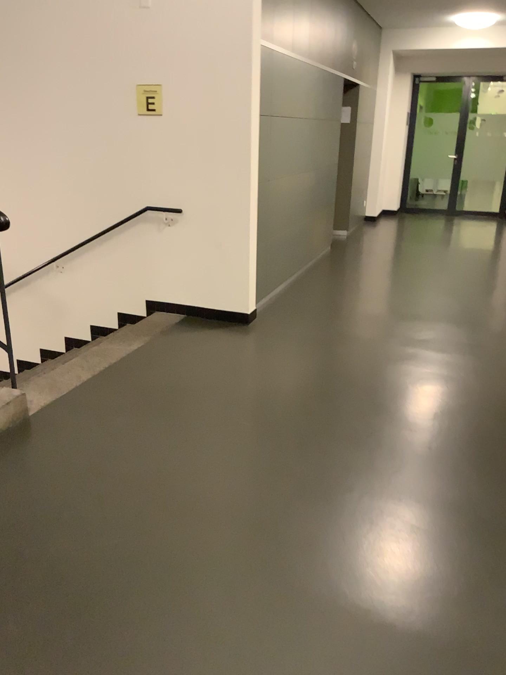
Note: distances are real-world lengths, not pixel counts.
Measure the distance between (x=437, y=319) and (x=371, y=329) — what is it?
68 centimetres

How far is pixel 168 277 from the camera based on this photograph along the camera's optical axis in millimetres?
4750

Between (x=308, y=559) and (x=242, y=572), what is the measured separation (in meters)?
0.25

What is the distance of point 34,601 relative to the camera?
1.85 metres

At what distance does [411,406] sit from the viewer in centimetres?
322

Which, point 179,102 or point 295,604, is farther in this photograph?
point 179,102

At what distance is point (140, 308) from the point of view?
4953mm

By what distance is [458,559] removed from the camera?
2.08m

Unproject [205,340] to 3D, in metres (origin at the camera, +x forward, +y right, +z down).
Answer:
(4.22, -0.35, 0.08)

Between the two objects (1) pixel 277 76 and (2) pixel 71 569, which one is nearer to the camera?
(2) pixel 71 569

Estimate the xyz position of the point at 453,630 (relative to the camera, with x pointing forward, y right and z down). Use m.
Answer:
(1.77, 0.64, 0.95)

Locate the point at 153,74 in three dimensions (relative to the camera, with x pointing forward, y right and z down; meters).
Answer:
(4.22, -0.75, -1.93)

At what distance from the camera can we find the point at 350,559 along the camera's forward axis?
2068mm

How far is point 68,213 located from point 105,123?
0.86 metres

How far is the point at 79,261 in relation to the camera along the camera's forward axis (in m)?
4.97

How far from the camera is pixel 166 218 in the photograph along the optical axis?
15.0 ft

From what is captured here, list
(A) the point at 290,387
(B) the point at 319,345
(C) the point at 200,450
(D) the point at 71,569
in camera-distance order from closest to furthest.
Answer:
(D) the point at 71,569
(C) the point at 200,450
(A) the point at 290,387
(B) the point at 319,345

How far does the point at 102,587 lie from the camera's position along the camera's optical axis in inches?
75.3

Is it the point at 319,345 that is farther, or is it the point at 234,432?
the point at 319,345

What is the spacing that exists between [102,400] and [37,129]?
2.72 meters

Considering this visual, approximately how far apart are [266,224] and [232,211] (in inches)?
21.7

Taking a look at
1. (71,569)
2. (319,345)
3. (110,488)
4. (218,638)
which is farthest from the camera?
(319,345)

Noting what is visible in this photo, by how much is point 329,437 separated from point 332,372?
0.84m
